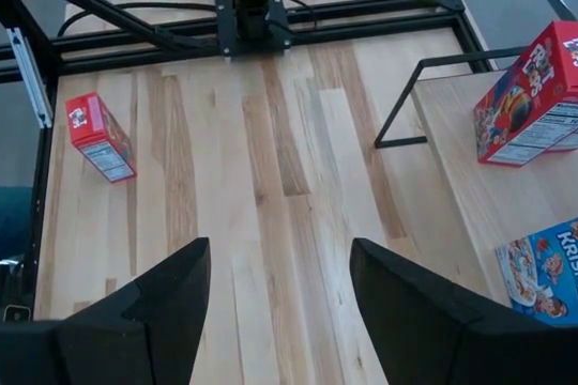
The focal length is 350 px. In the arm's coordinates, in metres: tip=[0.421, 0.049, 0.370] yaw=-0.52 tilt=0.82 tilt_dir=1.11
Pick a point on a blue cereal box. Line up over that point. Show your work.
Blue cereal box: pixel (544, 258)
Going straight down, the gripper lands at: (277, 338)
Error right in the picture ≈ 0.214 m
Error up in the picture ≈ 0.044 m
Picture right, in the arm's axes = (cos(yaw), sin(yaw)) = (cos(-0.52), sin(-0.52)) = (0.868, -0.497)
Picture up, in the arm's axes = (-sin(yaw), cos(yaw)) = (0.497, 0.868)
Move = error right × picture right + error up × picture up = 0.214 × (0.868, -0.497) + 0.044 × (0.497, 0.868) = (0.208, -0.068) m
Goal = tip + move = (0.421, 0.049) + (0.208, -0.068) = (0.629, -0.019) m
Distance to move = √(0.208² + (-0.068)²) = 0.219 m
Lined up before the move (within 0.02 m)? 0.219 ≥ 0.02, so no
